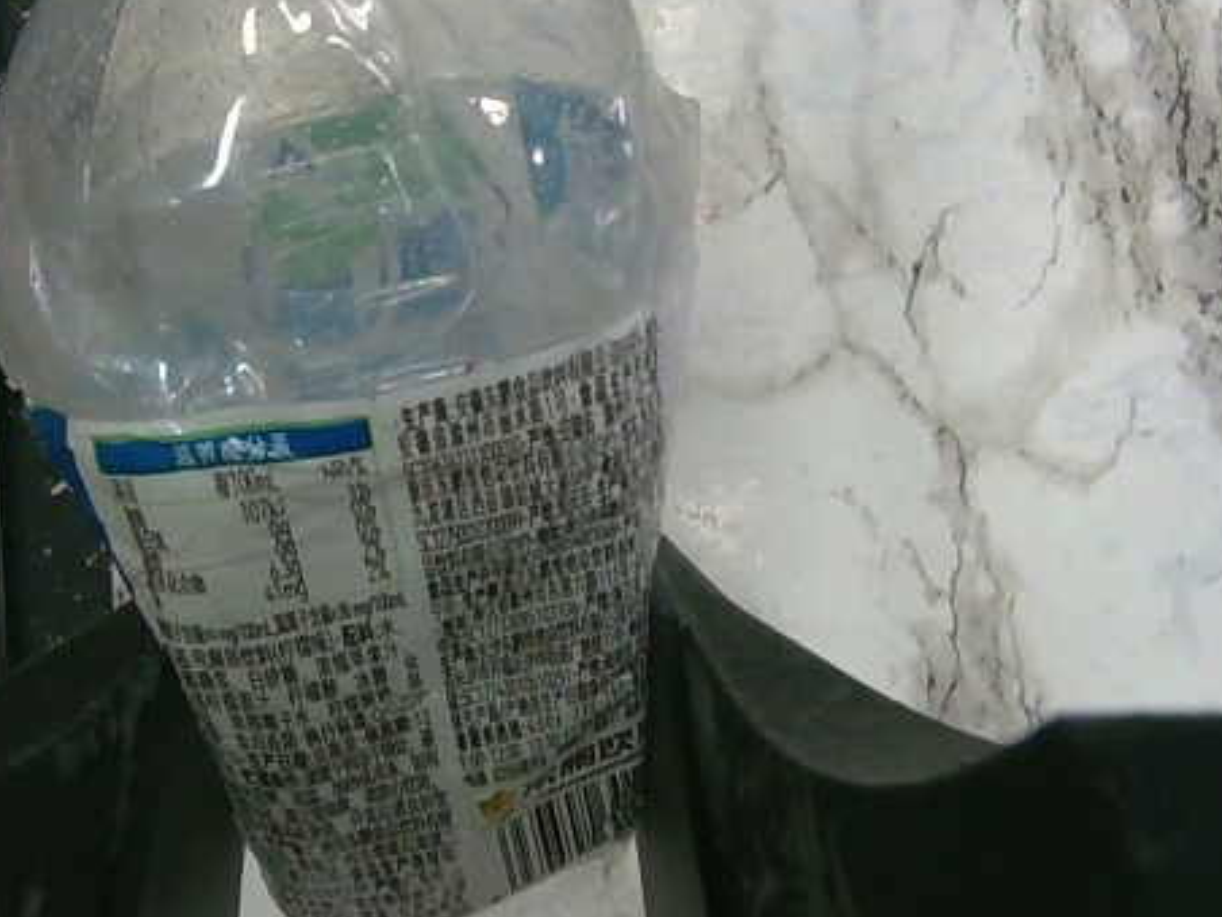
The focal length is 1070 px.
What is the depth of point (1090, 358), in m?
0.240
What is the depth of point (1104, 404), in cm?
24.0
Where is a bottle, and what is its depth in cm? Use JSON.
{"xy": [331, 277], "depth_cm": 7.8}
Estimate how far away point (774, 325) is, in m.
0.243
